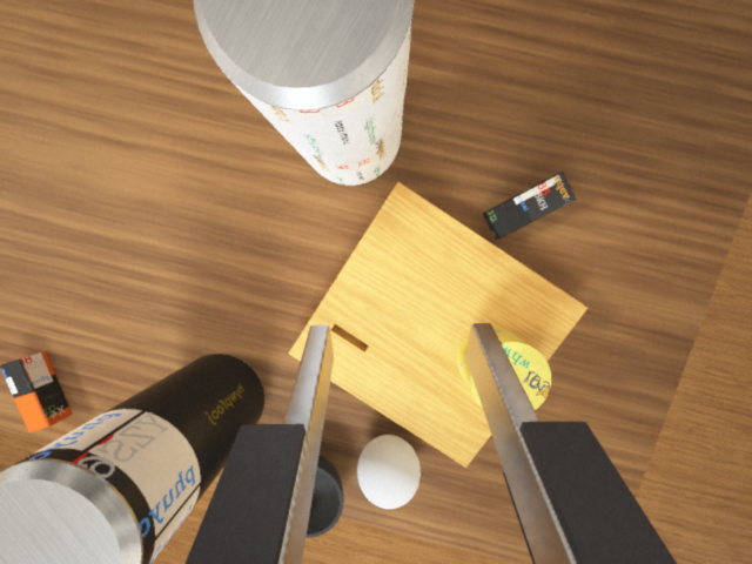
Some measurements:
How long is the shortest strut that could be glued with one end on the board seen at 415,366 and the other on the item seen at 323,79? About 13 millimeters.
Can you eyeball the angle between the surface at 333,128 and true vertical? About 0 deg.
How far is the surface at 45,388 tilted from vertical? About 0 deg.
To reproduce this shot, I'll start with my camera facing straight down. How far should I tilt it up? About 7 deg.
